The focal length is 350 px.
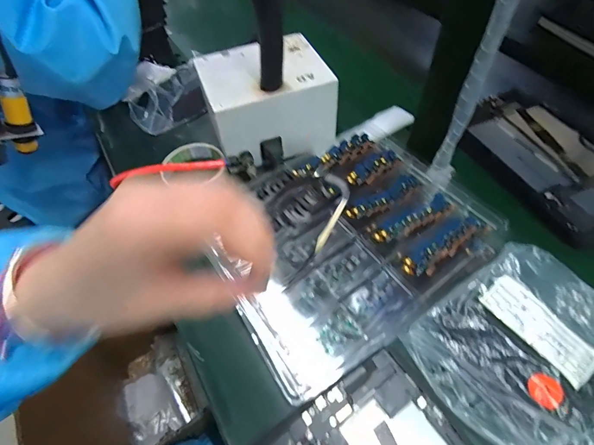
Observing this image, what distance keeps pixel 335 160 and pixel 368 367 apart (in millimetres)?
240

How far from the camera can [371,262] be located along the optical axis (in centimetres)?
34.9

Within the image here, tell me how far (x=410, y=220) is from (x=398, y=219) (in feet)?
0.041

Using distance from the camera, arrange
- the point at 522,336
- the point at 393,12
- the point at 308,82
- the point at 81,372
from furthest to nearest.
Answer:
the point at 393,12 > the point at 81,372 > the point at 308,82 > the point at 522,336

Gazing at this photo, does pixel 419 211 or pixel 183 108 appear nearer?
pixel 419 211

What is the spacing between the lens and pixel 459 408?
0.943ft

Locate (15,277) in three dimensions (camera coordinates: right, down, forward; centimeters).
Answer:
(-14.2, 2.8, 17.5)

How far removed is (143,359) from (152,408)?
10.45 inches

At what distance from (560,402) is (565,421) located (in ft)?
0.045

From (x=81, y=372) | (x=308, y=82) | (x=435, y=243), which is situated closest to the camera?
(x=435, y=243)

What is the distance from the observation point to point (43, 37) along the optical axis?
0.398 meters

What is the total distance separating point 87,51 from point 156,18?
0.276m

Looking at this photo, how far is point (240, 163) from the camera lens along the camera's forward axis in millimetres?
439

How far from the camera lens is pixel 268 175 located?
16.30 inches

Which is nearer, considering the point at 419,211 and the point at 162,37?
the point at 419,211

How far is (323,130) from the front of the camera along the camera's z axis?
0.465 metres

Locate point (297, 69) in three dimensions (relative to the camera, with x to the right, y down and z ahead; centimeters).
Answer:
(0.1, -18.9, 42.7)

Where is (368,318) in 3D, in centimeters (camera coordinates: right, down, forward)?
(6.6, 8.8, 31.7)

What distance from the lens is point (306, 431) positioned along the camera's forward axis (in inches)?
10.67

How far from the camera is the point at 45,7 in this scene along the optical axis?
394mm

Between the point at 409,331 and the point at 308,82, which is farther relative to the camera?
the point at 308,82

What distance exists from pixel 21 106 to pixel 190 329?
0.256 meters

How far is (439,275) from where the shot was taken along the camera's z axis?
1.115ft
